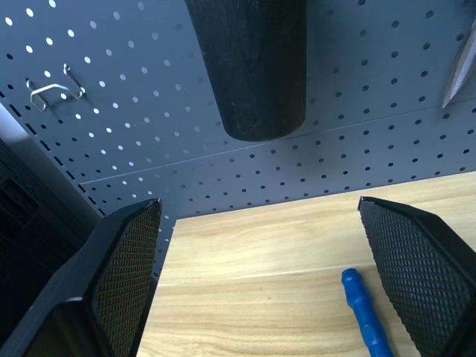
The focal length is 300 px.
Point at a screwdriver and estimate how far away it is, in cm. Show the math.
Pixel: (364, 312)
Edges: (356, 318), (376, 310)
Apparent span = sqrt((376 - 356)^2 + (318 - 310)^2) = 22 px
Real span ≈ 1.7 cm
Depth = focal length * real span / apparent span = 300 * 1.7 / 22 = 23.2 cm
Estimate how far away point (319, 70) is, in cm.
26.3
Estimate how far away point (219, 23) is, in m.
0.164
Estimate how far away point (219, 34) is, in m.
0.168
